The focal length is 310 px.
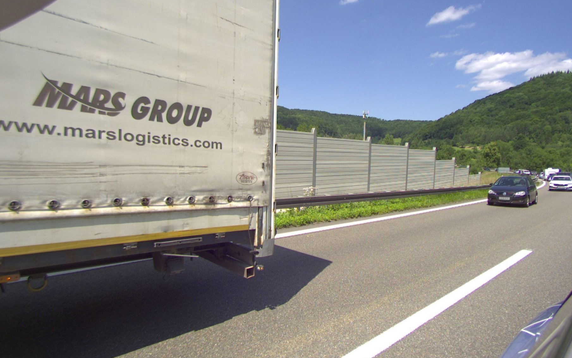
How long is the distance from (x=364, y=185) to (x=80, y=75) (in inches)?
561

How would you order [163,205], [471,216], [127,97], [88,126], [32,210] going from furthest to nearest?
[471,216]
[163,205]
[127,97]
[88,126]
[32,210]

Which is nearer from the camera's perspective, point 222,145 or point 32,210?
point 32,210

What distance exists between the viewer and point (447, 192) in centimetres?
1713

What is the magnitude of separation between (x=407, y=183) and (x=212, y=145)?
17.3 meters

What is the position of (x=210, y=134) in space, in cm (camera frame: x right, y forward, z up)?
(-70, 288, 40)

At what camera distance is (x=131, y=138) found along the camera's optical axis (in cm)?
239

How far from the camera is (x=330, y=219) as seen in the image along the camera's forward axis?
972cm

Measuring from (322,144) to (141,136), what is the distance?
10999 millimetres

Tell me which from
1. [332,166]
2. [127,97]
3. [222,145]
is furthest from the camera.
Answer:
[332,166]

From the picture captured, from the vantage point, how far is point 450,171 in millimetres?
23051

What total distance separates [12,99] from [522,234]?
9934 mm

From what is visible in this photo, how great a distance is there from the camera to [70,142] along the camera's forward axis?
7.03 feet

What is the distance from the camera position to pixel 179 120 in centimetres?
264

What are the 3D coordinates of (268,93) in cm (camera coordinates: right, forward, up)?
(-18, 329, 87)

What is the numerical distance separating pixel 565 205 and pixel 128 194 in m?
19.4

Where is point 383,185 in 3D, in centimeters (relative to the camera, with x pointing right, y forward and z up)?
(511, 1657, -35)

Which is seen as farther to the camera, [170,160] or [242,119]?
[242,119]

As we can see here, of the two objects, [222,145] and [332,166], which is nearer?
[222,145]

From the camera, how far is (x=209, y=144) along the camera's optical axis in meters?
2.85

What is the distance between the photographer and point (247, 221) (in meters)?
8.28

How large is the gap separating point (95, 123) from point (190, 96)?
2.61 ft

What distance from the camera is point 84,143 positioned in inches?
86.8
